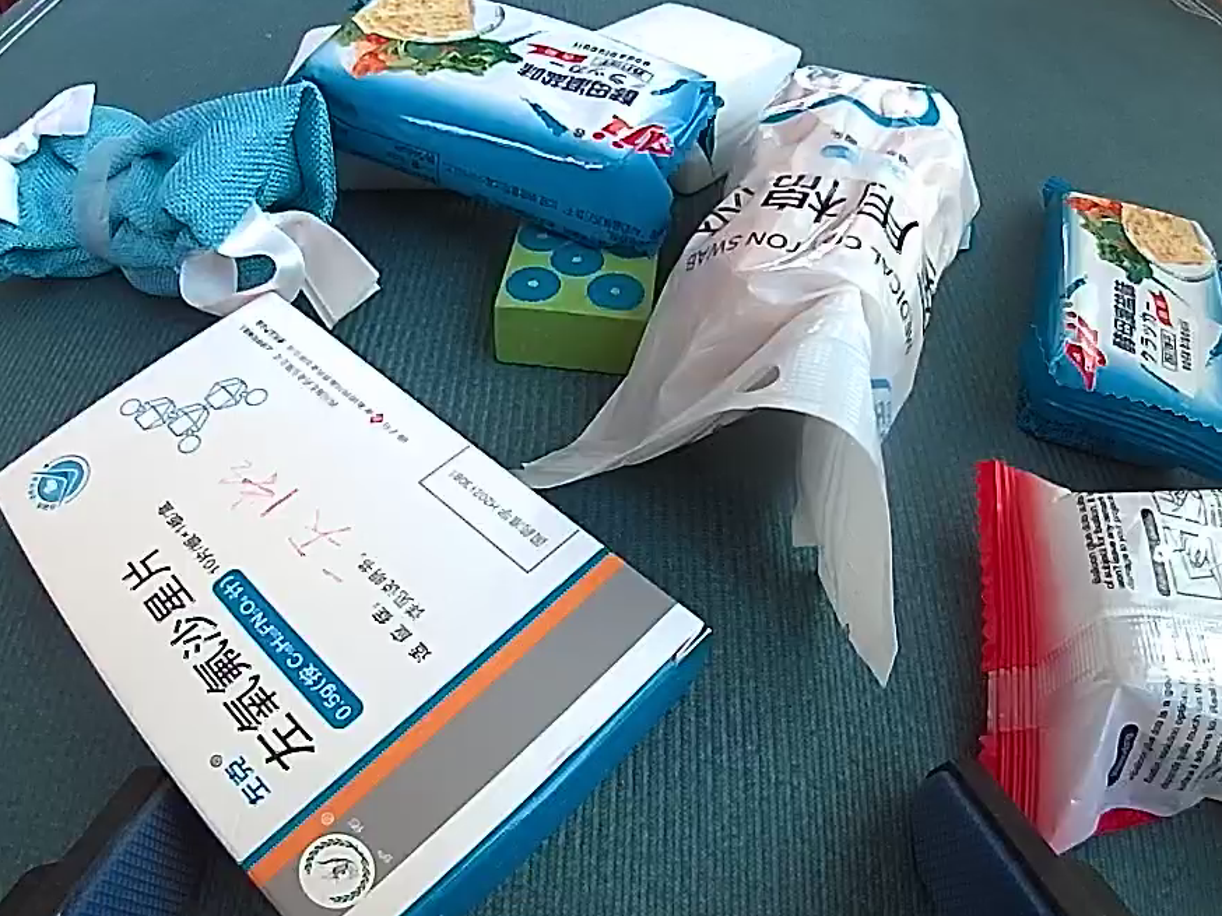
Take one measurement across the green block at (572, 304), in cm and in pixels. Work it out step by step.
True size: about 2.4 cm
Endpoints: (557, 369), (586, 248)
Size in pixels = sqrt((586 - 557)^2 + (369 - 248)^2) = 124 px
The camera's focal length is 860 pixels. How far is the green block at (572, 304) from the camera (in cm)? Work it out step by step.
Distance from the camera = focal length * true size / size in pixels = 860 * 2.4 / 124 = 16.6 cm
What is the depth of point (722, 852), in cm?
10.8
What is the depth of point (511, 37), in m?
0.159
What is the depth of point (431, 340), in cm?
16.8
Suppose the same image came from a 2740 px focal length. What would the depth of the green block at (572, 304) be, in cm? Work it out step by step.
Distance from the camera = focal length * true size / size in pixels = 2740 * 2.4 / 124 = 53.0 cm
